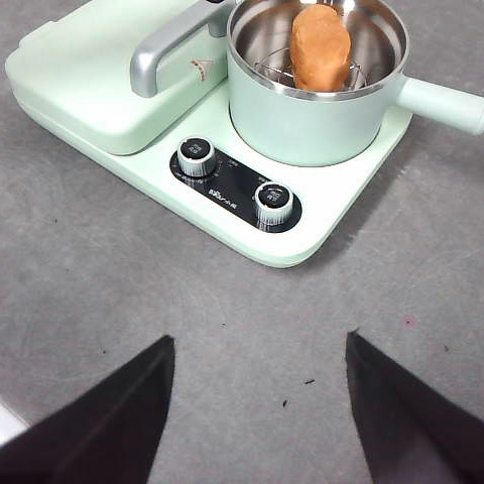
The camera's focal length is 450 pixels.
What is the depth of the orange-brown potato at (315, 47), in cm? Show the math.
Actual size ≈ 5.3 cm
Edge pixels: (289, 47), (350, 47)
Apparent size = 350 − 289 = 61 px
Distance = focal length × actual size / apparent size = 450 × 5.3 / 61 = 39.1 cm
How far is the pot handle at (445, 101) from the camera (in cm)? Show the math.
Actual size ≈ 2.8 cm
Edge pixels: (439, 121), (450, 88)
Apparent size = √((450 − 439)² + (121 − 88)²) = 35 px
Distance = focal length × actual size / apparent size = 450 × 2.8 / 35 = 36.0 cm
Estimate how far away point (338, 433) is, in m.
0.357
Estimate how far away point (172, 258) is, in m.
0.431
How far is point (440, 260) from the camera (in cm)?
44.1
